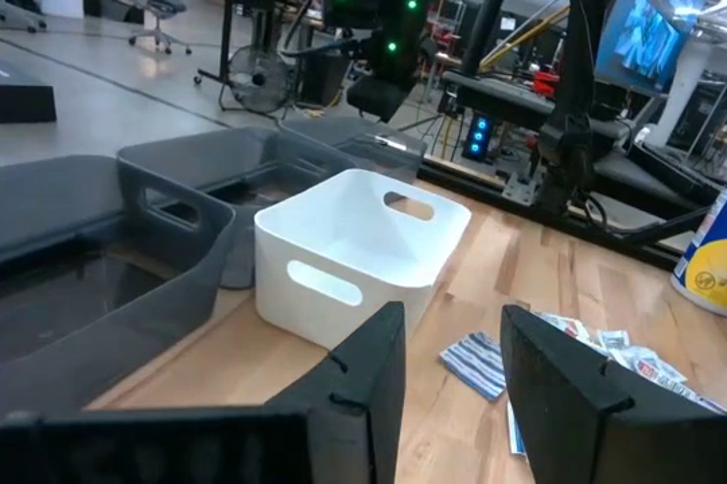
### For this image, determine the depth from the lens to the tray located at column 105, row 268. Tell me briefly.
368 mm from the camera.

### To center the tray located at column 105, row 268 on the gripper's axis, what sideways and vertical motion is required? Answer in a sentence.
The sideways and vertical offset from the gripper's axis to the tray located at column 105, row 268 is 277 mm to the left and 87 mm down.

